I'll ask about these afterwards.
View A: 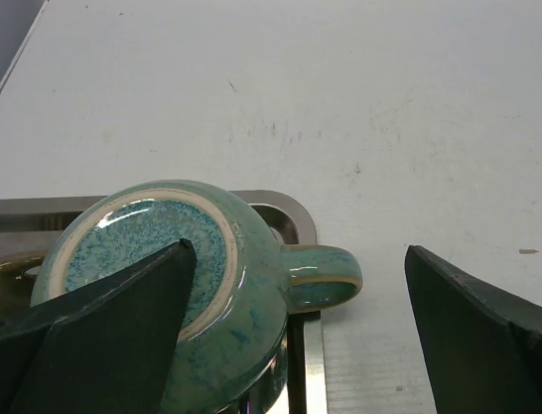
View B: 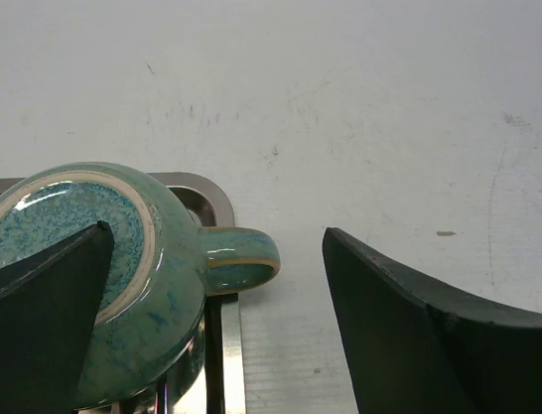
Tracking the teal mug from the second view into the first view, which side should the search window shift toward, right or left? right
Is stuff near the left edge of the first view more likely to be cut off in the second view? yes
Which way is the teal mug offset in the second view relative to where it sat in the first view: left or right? left
